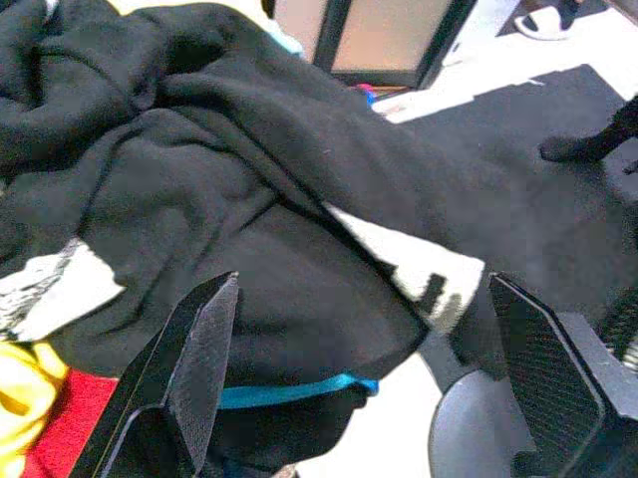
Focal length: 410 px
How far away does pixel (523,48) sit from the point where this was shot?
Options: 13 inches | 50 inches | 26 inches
50 inches
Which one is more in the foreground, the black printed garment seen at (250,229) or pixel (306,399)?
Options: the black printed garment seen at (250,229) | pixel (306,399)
the black printed garment seen at (250,229)
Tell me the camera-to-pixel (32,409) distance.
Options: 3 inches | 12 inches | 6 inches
6 inches
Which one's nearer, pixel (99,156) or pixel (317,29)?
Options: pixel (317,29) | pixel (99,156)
pixel (99,156)
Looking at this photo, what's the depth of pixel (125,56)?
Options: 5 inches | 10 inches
5 inches
